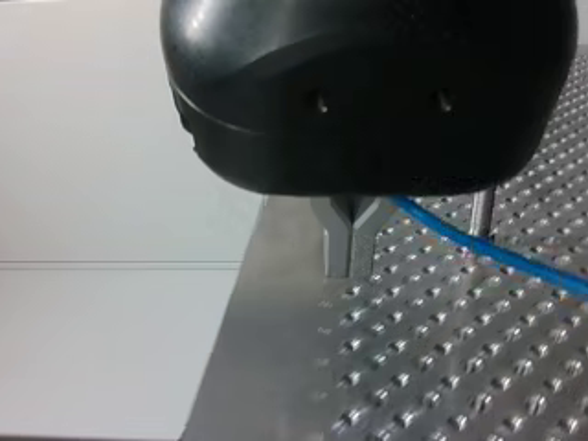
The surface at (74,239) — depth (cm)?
It's roughly 149.4 centimeters from the lens.
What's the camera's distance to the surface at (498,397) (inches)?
Looks like 8.5 inches.
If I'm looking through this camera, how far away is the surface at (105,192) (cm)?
Roughly 141.1 centimeters from the viewpoint.
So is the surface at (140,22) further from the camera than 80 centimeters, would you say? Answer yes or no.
yes
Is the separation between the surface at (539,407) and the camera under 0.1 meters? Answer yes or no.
no
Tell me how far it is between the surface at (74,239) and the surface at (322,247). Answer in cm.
About 131.7 centimeters.
